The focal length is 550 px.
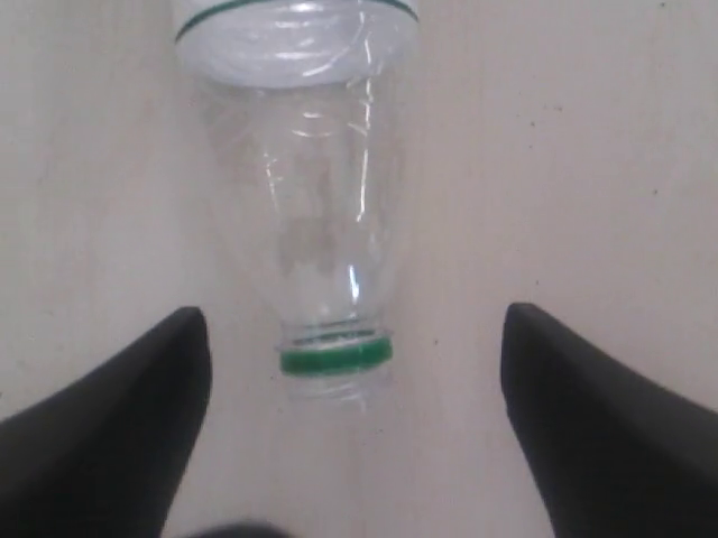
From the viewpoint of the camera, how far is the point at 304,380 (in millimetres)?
177

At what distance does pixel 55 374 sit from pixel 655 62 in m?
0.223

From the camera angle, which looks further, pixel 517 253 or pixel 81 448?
pixel 517 253

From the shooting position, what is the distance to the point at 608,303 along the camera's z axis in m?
0.179

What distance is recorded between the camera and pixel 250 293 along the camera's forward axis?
182 mm

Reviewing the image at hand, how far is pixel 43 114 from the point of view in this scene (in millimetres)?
189

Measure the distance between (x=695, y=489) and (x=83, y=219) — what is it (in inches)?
7.24

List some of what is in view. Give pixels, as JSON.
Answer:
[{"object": "green ring", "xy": [334, 356]}]

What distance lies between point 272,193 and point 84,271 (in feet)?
0.221

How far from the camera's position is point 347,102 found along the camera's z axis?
183 mm

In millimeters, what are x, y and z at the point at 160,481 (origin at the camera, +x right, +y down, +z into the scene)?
(-21, 26, 60)

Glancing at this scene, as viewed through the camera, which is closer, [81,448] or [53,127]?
[81,448]

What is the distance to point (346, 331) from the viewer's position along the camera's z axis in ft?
0.569

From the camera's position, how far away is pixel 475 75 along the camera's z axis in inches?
7.39

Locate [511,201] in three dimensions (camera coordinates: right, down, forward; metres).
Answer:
(0.051, -0.014, 0.183)

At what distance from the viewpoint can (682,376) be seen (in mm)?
176

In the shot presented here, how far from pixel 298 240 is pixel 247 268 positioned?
0.79 inches
